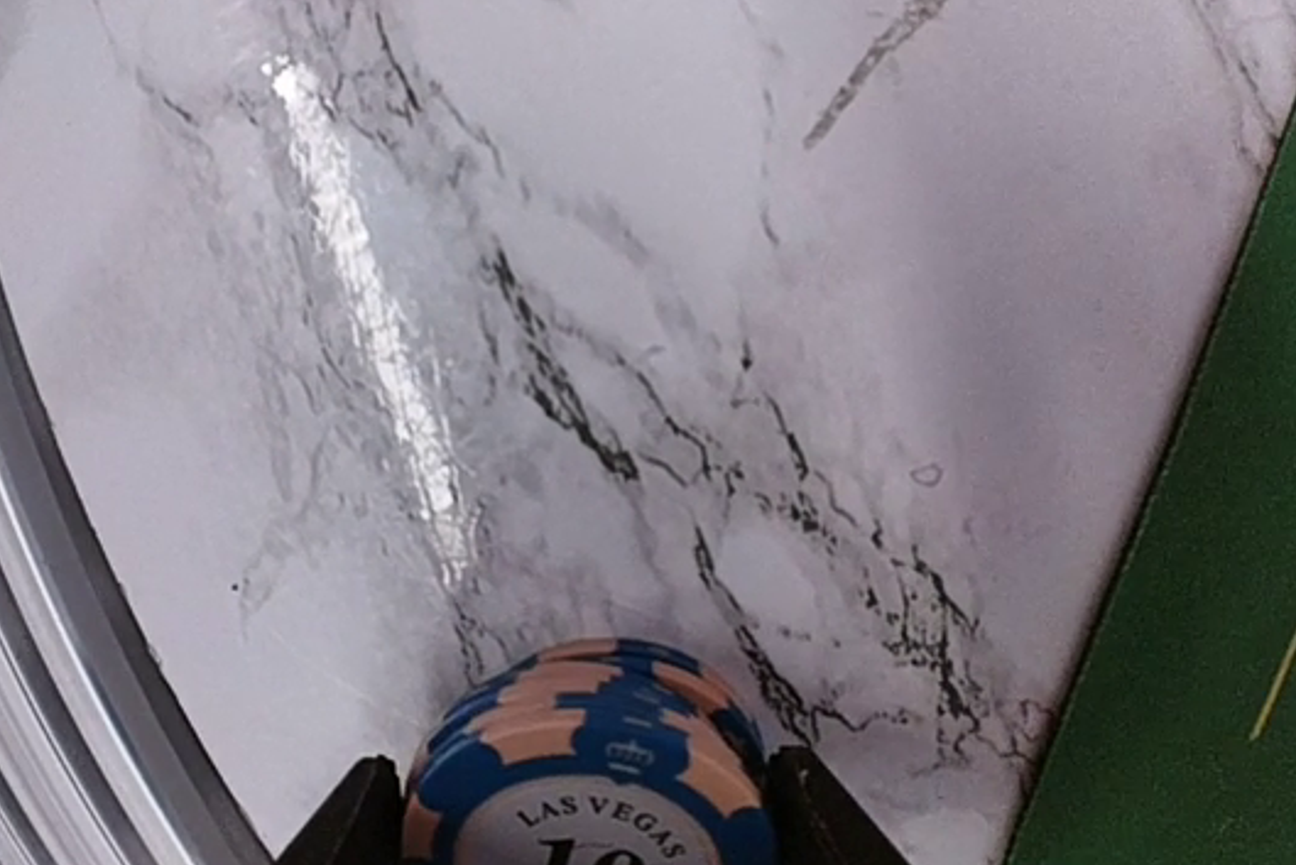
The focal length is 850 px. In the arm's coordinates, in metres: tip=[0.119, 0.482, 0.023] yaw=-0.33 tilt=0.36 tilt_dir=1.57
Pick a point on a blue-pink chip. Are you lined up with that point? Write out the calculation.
Blue-pink chip: pixel (589, 831)
Going straight down, the gripper lands at: (585, 798)
Gap right in the image: about 0.002 m
Gap up in the image: about 0.006 m (as if seen from straight overhead; perspective puts the point's pixel below the landing spot)
Image right, in the arm's axes = (cos(yaw), sin(yaw)) = (cos(-0.33), sin(-0.33)) = (0.946, -0.324)
Image up, in the arm's axes = (-sin(yaw), cos(yaw)) = (0.324, 0.946)
Move = gap right * image right + gap up * image up = 0.002 * (0.946, -0.324) + 0.006 * (0.324, 0.946) = (0.004, 0.005) m
Goal = tip + move = (0.119, 0.482) + (0.004, 0.005) = (0.123, 0.487) m
Distance to move = sqrt(0.004^2 + 0.005^2) = 0.006 m
Lined up (within 0.02 m)? 0.006 < 0.02, so yes
